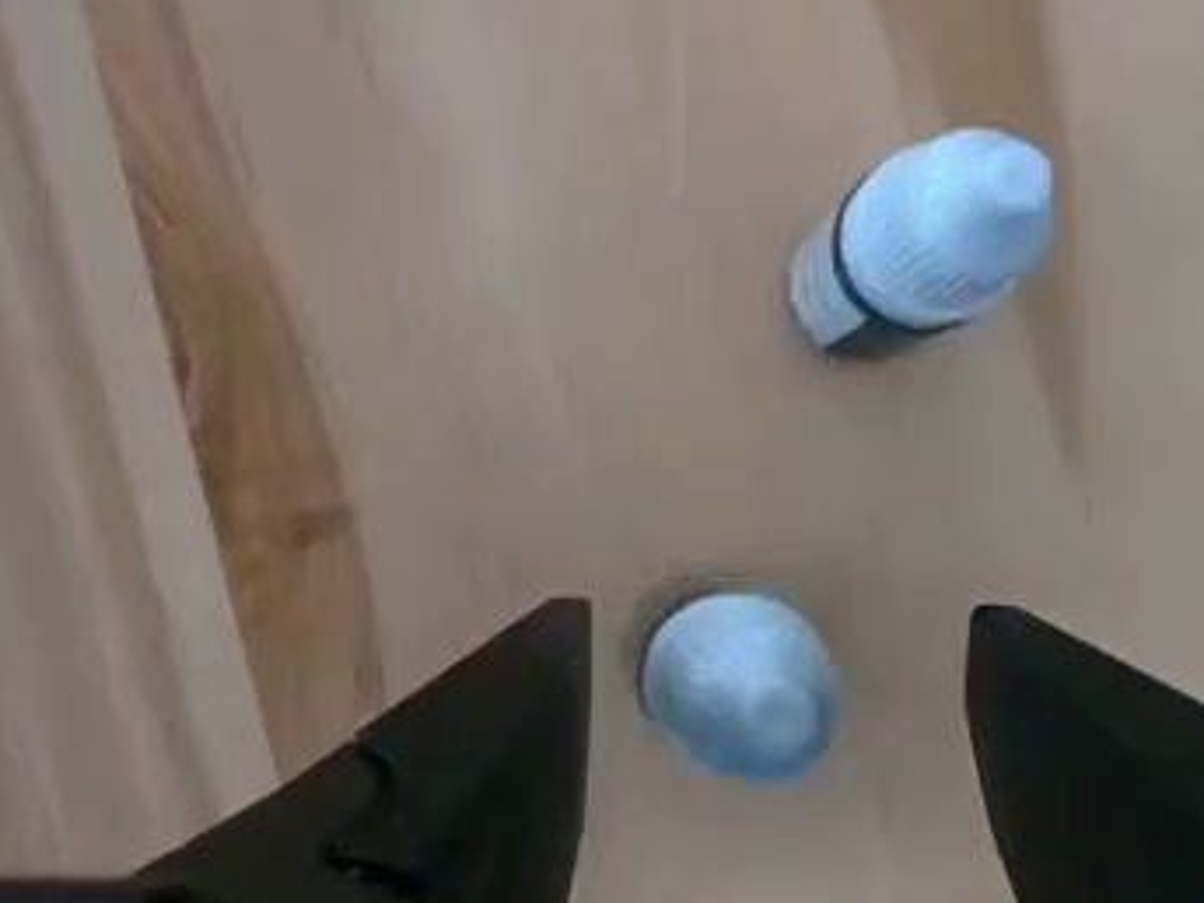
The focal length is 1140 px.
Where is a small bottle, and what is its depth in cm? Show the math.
Location: (918, 257)
Edge pixels: (893, 160), (955, 324)
Apparent size = sqrt((955 - 893)^2 + (324 - 160)^2) = 175 px
Real size: about 1.7 cm
Distance from the camera = focal length * real size / apparent size = 1140 * 1.7 / 175 = 11.1 cm
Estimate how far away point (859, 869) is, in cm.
14.1
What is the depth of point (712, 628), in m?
0.126
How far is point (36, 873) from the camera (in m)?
0.129
